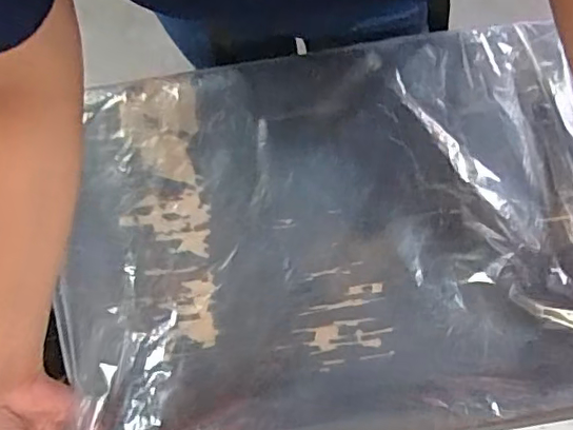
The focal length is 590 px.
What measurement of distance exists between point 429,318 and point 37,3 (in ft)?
1.25

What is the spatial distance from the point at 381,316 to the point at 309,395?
97 mm

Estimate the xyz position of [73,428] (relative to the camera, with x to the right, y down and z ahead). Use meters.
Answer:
(-0.175, 0.178, 0.502)

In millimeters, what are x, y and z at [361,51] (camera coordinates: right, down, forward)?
(78, -163, 598)

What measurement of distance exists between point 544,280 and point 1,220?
438mm

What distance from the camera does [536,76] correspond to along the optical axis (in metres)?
0.57

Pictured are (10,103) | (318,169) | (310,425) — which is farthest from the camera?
(318,169)

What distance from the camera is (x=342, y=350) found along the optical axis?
1.736 ft

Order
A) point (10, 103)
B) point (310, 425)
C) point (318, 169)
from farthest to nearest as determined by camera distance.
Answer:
1. point (318, 169)
2. point (310, 425)
3. point (10, 103)

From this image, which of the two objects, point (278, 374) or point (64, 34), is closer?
point (64, 34)

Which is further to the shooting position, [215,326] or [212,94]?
[212,94]

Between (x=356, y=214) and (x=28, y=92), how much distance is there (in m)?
0.29

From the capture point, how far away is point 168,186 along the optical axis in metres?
0.59

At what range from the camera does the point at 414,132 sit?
1.883ft

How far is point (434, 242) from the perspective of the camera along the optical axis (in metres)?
0.54

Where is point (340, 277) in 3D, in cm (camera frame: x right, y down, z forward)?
(5.3, 5.9, 54.8)

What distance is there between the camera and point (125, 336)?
0.54 metres

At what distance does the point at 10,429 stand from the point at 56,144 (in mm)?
212

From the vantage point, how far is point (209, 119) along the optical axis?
1.969 feet

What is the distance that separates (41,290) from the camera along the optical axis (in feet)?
1.44

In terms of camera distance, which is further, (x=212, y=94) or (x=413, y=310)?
(x=212, y=94)

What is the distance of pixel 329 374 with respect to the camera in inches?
20.55

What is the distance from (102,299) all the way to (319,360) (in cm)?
20.5
